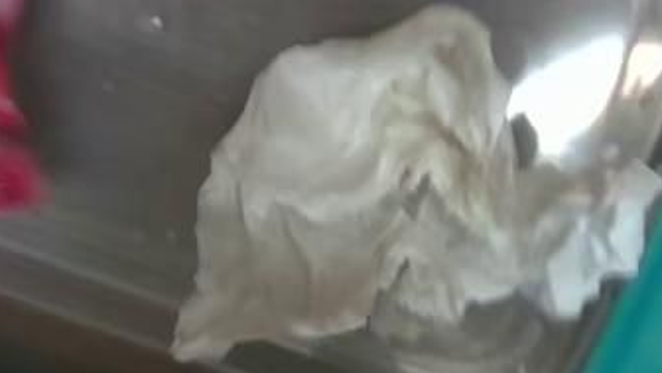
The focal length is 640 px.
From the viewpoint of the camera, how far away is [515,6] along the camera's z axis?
18.9 cm

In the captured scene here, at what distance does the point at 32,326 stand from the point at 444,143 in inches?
6.34

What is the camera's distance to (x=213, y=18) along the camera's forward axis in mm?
204

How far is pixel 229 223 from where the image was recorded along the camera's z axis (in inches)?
6.67

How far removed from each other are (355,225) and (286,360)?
77mm

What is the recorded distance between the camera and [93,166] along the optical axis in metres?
0.218

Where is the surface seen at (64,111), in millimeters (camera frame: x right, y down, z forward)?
(-82, -23, 217)

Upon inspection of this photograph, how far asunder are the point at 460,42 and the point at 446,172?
0.029 meters

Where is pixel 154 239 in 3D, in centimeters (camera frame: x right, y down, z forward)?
(-5.6, 1.8, 21.8)

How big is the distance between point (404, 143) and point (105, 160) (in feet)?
0.363

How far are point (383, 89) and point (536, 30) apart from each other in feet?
0.229

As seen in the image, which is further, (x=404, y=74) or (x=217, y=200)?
(x=217, y=200)

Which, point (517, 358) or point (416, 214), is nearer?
point (416, 214)

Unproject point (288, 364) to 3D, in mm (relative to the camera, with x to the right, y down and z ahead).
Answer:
(-14, 60, 217)

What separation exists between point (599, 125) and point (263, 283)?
0.111 meters

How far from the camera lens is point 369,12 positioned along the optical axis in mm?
197

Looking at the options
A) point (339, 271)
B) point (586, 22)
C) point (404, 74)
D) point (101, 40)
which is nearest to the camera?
point (404, 74)

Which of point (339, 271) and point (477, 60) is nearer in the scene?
point (477, 60)

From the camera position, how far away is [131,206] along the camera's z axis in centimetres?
21.8

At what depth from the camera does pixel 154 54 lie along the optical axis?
0.685 ft

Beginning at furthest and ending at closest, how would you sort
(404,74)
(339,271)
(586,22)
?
(586,22) > (339,271) > (404,74)

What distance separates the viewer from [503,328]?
0.201 meters

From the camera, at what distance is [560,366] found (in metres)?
0.200
